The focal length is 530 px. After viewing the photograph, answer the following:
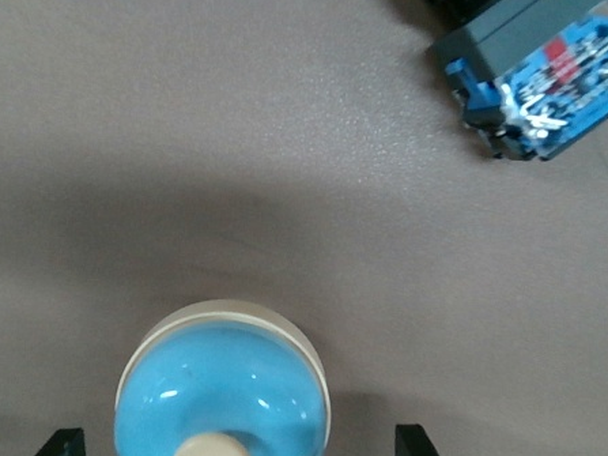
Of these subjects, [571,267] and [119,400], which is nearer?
[119,400]

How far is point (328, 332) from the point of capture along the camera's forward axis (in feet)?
0.533

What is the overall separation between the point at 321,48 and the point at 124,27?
57mm

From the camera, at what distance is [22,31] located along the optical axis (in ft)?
0.482

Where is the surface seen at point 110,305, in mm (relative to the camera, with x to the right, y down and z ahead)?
(-59, 24, 158)

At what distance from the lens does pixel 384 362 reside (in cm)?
16.5

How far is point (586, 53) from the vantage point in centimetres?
13.0

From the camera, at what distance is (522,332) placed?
0.166m

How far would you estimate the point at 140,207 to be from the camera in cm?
15.5

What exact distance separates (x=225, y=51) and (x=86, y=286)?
0.081 meters

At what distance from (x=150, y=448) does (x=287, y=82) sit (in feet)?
0.348

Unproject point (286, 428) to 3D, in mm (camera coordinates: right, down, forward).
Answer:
(-5, 50, 131)

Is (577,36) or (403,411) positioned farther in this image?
(403,411)

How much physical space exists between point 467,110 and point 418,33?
0.026 metres

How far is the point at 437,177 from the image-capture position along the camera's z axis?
15.9 cm

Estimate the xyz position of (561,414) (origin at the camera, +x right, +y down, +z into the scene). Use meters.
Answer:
(0.082, 0.060, 0.170)

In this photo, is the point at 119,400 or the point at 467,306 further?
the point at 467,306

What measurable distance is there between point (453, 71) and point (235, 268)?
0.269 ft

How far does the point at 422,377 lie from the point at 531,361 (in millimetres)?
35

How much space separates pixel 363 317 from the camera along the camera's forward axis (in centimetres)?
16.3

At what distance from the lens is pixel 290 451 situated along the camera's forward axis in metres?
0.131
